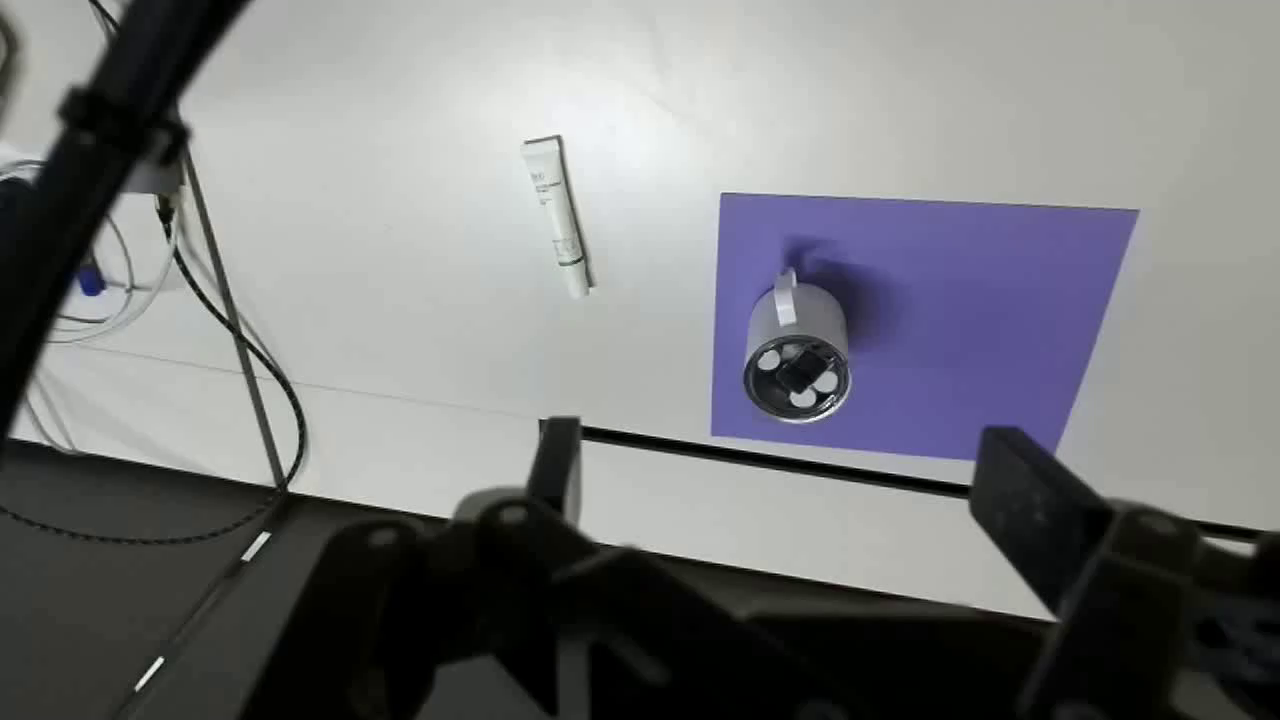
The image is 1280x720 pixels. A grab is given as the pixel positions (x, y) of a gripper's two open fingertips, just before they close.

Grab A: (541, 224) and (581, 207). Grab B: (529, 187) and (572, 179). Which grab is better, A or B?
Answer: A

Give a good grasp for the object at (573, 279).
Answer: [[547, 239], [588, 230]]

